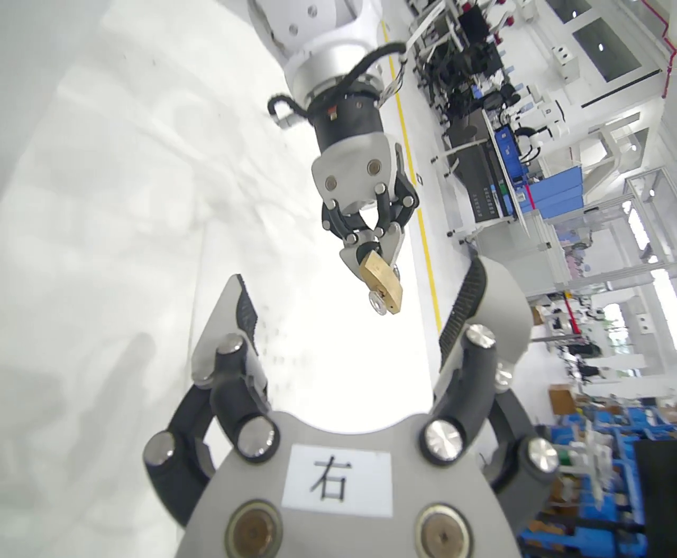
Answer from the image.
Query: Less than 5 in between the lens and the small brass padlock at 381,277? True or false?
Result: false
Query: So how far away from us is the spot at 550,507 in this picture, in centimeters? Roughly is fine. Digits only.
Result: 197
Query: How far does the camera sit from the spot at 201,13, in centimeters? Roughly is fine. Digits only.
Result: 37
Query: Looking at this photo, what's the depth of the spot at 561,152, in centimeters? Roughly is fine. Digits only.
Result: 575
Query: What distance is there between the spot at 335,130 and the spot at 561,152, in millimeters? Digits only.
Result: 8011
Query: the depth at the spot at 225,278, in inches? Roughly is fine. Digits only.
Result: 11
